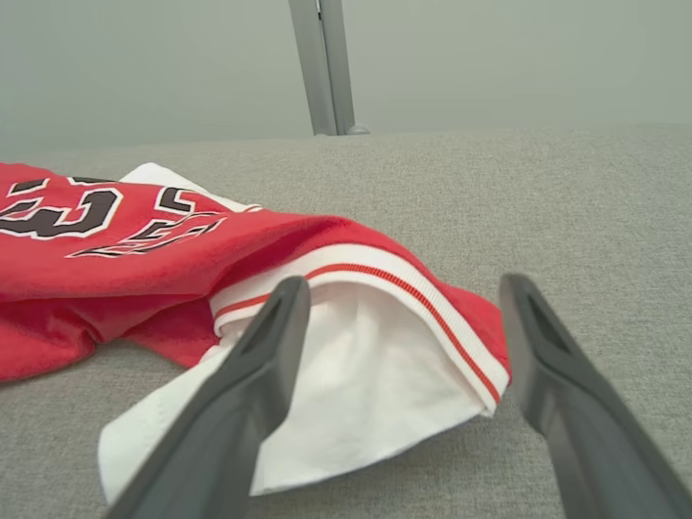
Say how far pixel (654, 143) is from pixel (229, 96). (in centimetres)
58.2 centimetres.

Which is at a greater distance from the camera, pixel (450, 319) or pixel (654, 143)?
Pixel (654, 143).

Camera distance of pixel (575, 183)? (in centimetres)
31.2 centimetres.

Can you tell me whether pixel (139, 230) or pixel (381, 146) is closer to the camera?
Pixel (139, 230).

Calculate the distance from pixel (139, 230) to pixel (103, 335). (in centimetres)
5.7 centimetres.

